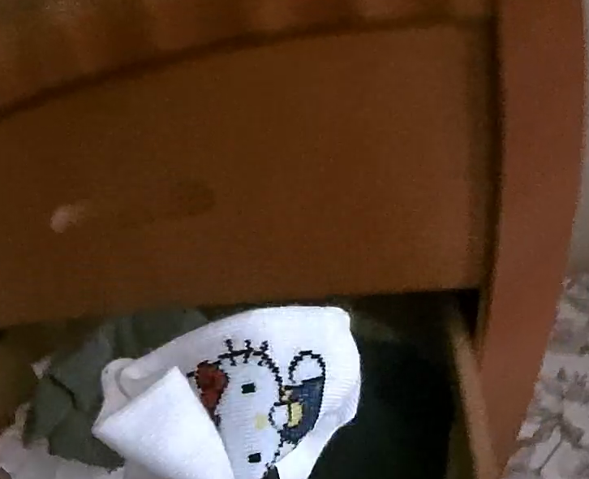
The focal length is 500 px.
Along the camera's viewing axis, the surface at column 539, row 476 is 42.4 centimetres out.
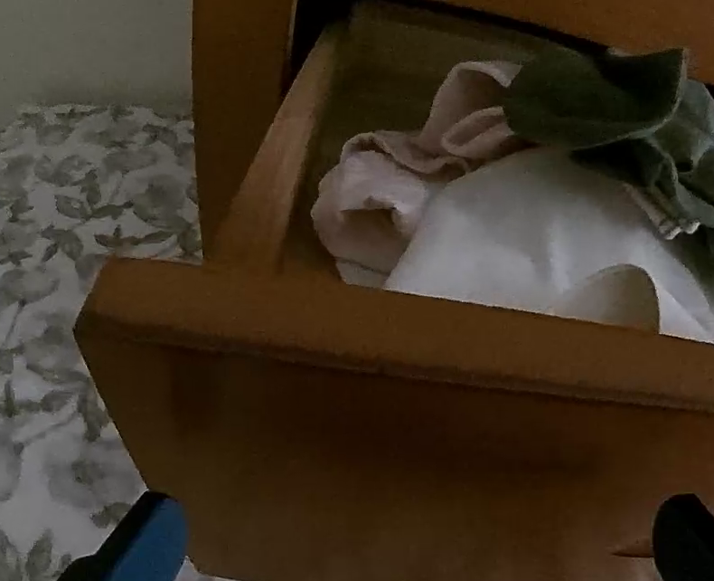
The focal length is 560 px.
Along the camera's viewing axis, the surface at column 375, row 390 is 9.3 centimetres out.
